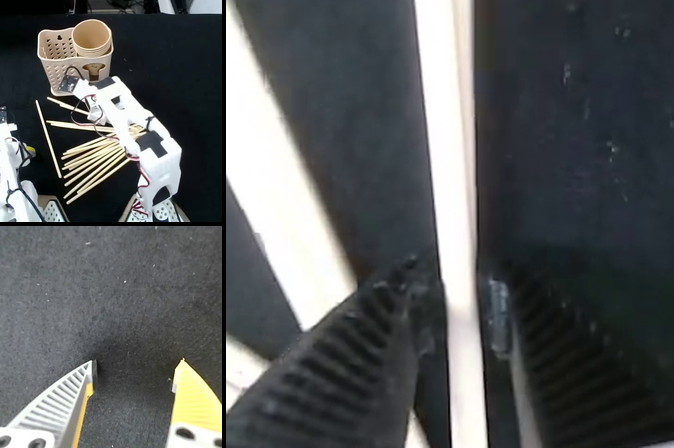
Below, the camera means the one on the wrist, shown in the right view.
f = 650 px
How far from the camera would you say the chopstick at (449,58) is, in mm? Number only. 108
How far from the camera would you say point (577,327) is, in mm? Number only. 107
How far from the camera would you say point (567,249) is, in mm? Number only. 123
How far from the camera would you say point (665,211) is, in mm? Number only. 118
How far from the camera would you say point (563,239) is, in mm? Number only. 122
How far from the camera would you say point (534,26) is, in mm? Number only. 104
